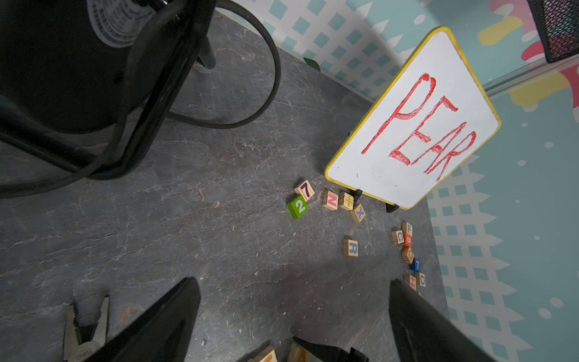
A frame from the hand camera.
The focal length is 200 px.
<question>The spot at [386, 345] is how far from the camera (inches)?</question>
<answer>Approximately 16.8 in.</answer>
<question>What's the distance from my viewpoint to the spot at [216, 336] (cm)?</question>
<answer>Approximately 25.5 cm.</answer>
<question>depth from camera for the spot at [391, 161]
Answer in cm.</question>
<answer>Approximately 42.5 cm.</answer>
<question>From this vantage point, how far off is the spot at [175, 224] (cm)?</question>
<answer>Approximately 25.7 cm.</answer>
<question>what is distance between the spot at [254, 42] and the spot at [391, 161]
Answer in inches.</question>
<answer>Approximately 14.3 in.</answer>
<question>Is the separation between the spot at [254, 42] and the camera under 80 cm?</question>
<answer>Yes.</answer>
